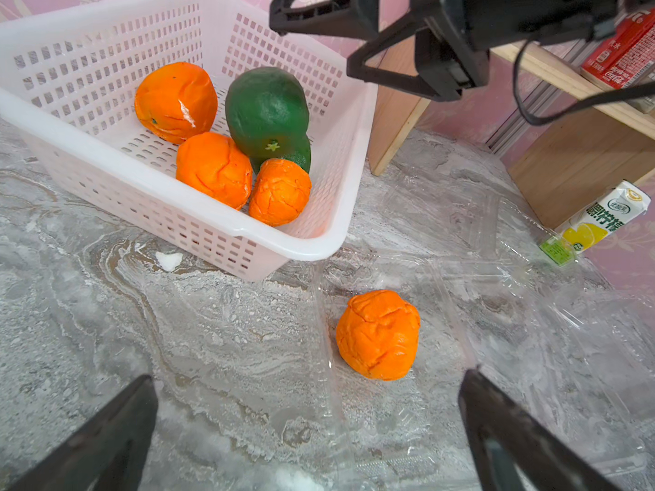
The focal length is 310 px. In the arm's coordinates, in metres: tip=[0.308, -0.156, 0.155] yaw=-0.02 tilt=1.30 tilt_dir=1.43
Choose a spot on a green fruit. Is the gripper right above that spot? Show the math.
Green fruit: at (265, 102)
Going straight down, the gripper lands at: (216, 469)
Error right in the picture ≈ -0.029 m, after correcting for the viewing angle (in raw pixels, the point is right of the landing spot)
Error up in the picture ≈ 0.200 m
Picture right, in the arm's axes = (cos(yaw), sin(yaw)) = (cos(-0.02), sin(-0.02)) = (1.000, -0.020)
Picture up, in the arm's axes = (-sin(yaw), cos(yaw)) = (0.020, 1.000)
Move = error right × picture right + error up × picture up = -0.029 × (1.000, -0.020) + 0.200 × (0.020, 1.000) = (-0.025, 0.201) m
Goal = tip + move = (0.308, -0.156) + (-0.025, 0.201) = (0.283, 0.045) m
Length of the move = √((-0.025)² + 0.201²) = 0.203 m
Lined up (within 0.02 m)? 0.203 ≥ 0.02, so no
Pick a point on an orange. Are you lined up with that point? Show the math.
Orange: at (378, 326)
Going straight down, the gripper lands at: (216, 469)
Error right in the picture ≈ 0.092 m
Error up in the picture ≈ 0.077 m
Picture right, in the arm's axes = (cos(yaw), sin(yaw)) = (cos(-0.02), sin(-0.02)) = (1.000, -0.020)
Picture up, in the arm's axes = (-sin(yaw), cos(yaw)) = (0.020, 1.000)
Move = error right × picture right + error up × picture up = 0.092 × (1.000, -0.020) + 0.077 × (0.020, 1.000) = (0.094, 0.075) m
Goal = tip + move = (0.308, -0.156) + (0.094, 0.075) = (0.402, -0.081) m
Length of the move = √(0.094² + 0.075²) = 0.120 m
Lined up (within 0.02 m)? 0.120 ≥ 0.02, so no
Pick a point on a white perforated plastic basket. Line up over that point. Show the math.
White perforated plastic basket: at (57, 68)
Going straight down, the gripper lands at: (216, 469)
Error right in the picture ≈ -0.185 m
Error up in the picture ≈ 0.212 m
Picture right, in the arm's axes = (cos(yaw), sin(yaw)) = (cos(-0.02), sin(-0.02)) = (1.000, -0.020)
Picture up, in the arm's axes = (-sin(yaw), cos(yaw)) = (0.020, 1.000)
Move = error right × picture right + error up × picture up = -0.185 × (1.000, -0.020) + 0.212 × (0.020, 1.000) = (-0.181, 0.216) m
Goal = tip + move = (0.308, -0.156) + (-0.181, 0.216) = (0.127, 0.060) m
Length of the move = √((-0.181)² + 0.216²) = 0.282 m
Lined up already (within 0.02 m)? 0.282 ≥ 0.02, so no
